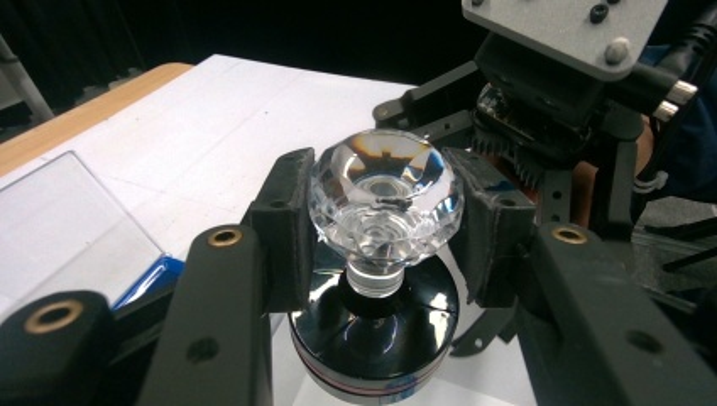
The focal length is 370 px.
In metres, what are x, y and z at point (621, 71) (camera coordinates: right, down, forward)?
(0.076, -0.038, 0.106)

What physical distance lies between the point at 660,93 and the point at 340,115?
32.9 cm

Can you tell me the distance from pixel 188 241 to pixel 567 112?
0.843 feet

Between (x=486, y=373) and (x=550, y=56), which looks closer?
(x=550, y=56)

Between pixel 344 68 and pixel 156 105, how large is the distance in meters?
0.54

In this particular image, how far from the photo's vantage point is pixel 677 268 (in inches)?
40.90

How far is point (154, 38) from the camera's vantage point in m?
1.21

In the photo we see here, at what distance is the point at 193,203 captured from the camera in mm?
307

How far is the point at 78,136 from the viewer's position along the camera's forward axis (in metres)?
0.38

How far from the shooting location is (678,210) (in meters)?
1.24

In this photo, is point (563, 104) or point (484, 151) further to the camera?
point (484, 151)

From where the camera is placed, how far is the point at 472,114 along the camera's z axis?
0.17m

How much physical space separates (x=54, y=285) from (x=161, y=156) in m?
0.15

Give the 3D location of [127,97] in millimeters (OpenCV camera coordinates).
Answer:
(-305, -140, 481)

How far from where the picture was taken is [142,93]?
0.49 m

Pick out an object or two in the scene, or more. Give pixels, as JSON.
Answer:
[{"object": "faceted clear crystal knob", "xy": [384, 207]}]

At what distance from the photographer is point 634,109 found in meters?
0.12

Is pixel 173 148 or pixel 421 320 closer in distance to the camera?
pixel 421 320
